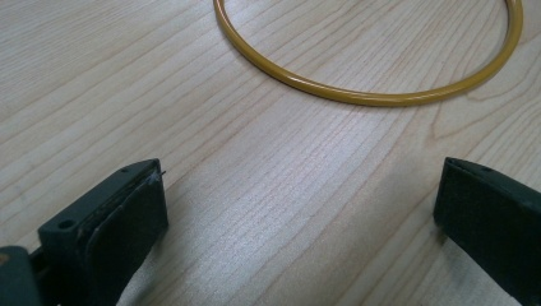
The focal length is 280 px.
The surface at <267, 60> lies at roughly 122 mm from the camera.
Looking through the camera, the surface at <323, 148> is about 107 mm away.
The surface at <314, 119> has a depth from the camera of 114 mm.
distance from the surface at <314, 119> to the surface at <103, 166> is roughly 84 mm
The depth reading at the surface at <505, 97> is 118 mm.
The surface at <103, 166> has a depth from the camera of 105 mm.
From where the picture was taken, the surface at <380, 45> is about 133 mm away.
